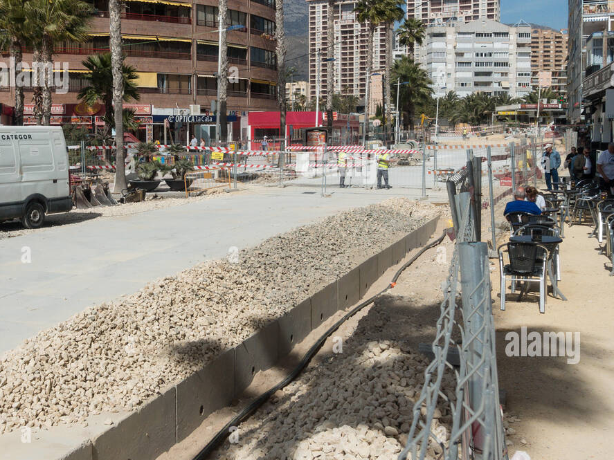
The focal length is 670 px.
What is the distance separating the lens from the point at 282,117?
133 ft

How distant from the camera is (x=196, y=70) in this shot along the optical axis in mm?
56454

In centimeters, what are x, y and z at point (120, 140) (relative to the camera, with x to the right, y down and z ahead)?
(-614, -295, 2240)

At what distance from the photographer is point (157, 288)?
8.99 metres

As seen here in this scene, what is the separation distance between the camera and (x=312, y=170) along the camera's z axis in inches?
1238

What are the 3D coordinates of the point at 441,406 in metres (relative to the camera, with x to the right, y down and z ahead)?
(1.17, 1.53, 5.89)

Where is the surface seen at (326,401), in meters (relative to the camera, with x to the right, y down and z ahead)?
(0.19, 1.61, 6.42)

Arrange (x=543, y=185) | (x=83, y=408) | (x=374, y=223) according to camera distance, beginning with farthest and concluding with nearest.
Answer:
1. (x=543, y=185)
2. (x=374, y=223)
3. (x=83, y=408)

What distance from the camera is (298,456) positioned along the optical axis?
17.0ft

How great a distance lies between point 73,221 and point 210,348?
11.1m

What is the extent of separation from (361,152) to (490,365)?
88.0 feet

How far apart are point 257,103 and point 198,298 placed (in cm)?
5523

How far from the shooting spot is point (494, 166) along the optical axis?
31077mm

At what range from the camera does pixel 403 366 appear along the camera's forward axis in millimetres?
6883

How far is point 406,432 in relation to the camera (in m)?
5.54

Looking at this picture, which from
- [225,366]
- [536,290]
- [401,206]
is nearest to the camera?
[225,366]

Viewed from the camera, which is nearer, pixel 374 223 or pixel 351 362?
pixel 351 362

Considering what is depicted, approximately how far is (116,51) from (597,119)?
27.9 m

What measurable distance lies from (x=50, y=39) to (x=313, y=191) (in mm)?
16309

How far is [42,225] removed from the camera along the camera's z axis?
16182mm

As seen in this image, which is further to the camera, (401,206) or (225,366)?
(401,206)

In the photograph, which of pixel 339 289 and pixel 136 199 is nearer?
pixel 339 289

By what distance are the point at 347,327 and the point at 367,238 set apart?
472 cm
